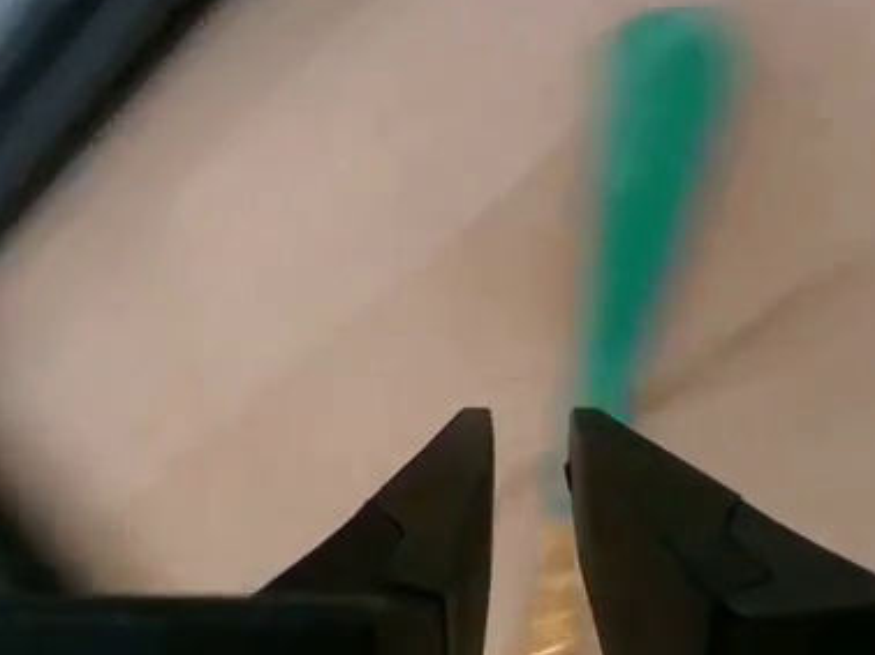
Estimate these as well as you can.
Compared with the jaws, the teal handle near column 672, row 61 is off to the right.
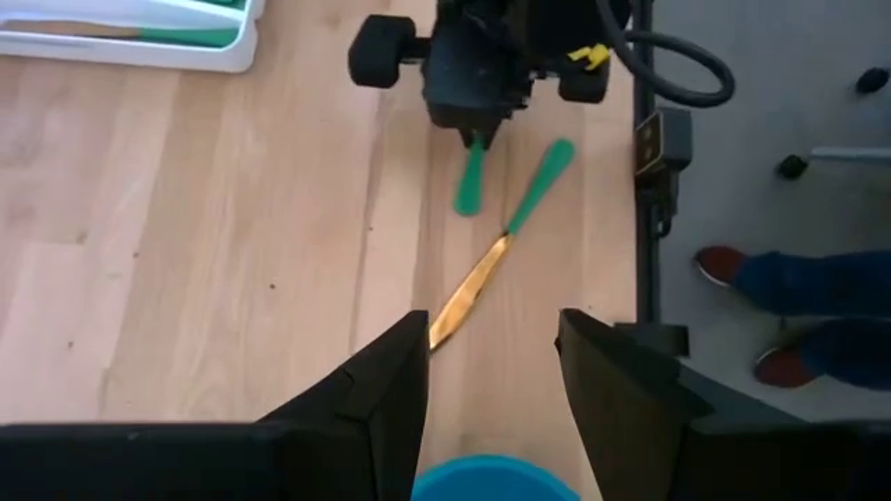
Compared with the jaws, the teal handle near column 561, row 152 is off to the right.
